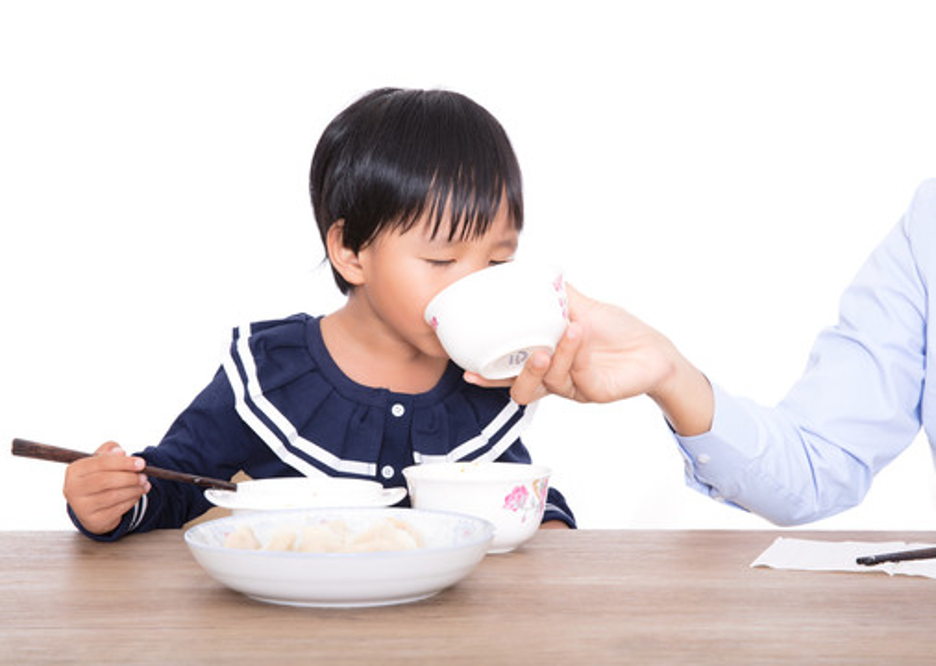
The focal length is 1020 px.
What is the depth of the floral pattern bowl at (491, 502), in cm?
98.5
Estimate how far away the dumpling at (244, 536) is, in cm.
81.4
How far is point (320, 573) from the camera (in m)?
0.737
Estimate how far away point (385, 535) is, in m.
0.790
